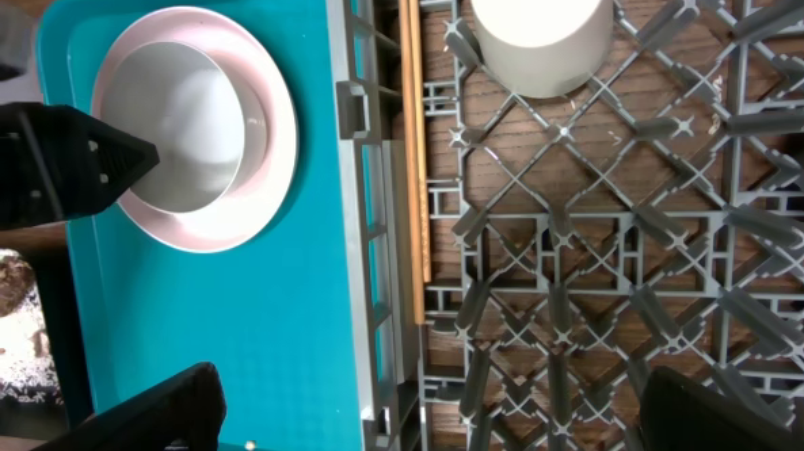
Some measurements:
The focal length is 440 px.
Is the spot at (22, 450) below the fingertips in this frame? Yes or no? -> yes
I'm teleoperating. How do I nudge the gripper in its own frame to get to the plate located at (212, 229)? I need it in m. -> left: 0.18 metres, down: 0.08 metres and forward: 0.26 metres
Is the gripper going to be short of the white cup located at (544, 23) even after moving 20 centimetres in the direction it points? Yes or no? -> no
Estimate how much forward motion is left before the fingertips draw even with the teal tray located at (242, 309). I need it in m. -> ~0.24 metres
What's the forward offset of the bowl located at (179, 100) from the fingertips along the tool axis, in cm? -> ~29 centimetres
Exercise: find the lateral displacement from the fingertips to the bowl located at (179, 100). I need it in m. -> left: 0.20 metres
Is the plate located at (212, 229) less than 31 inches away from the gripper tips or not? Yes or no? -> yes
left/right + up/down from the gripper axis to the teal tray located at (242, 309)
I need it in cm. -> left: 16 centimetres and down: 15 centimetres
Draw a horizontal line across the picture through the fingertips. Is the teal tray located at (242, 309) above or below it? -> above
